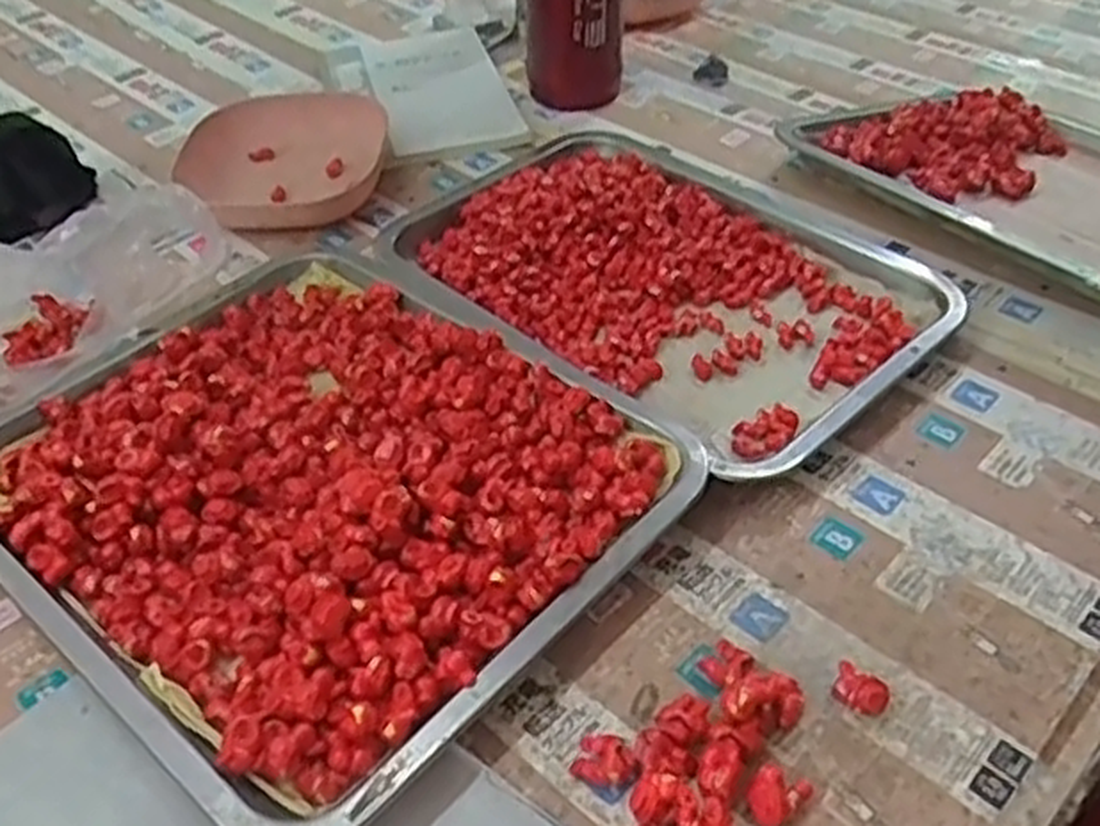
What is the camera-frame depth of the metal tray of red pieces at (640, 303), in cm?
59.7
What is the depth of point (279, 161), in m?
0.68
